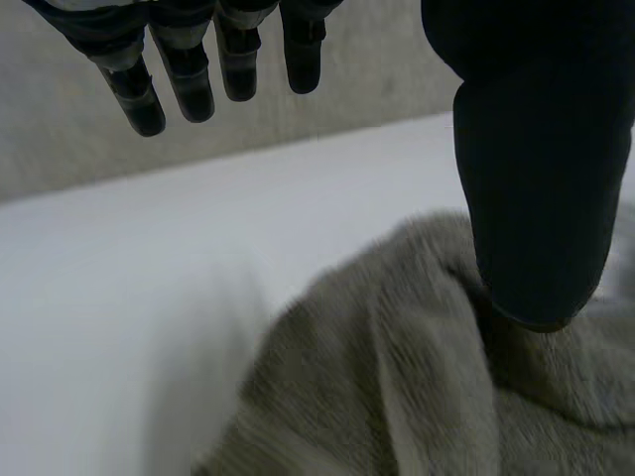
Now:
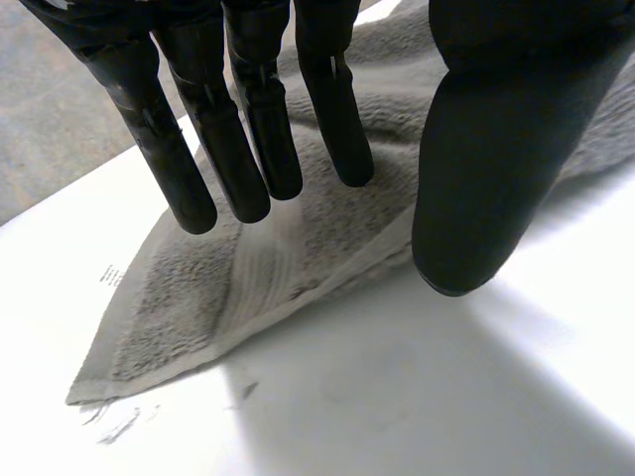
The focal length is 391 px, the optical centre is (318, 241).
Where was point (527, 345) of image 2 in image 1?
out of view
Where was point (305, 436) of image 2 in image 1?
out of view
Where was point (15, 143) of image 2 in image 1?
out of view
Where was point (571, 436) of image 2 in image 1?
out of view
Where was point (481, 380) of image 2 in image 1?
out of view
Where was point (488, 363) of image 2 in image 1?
out of view
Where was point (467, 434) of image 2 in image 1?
out of view
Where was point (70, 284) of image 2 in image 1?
out of view
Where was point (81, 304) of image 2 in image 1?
out of view
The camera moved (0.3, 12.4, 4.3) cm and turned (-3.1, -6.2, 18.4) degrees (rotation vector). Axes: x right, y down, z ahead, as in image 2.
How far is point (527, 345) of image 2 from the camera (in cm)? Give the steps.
Match in image 1: out of view, so can't triangulate
Estimated depth ≈ 20.1 cm
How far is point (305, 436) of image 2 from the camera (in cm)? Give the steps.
Match in image 1: out of view, so can't triangulate
Estimated depth ≈ 20.4 cm
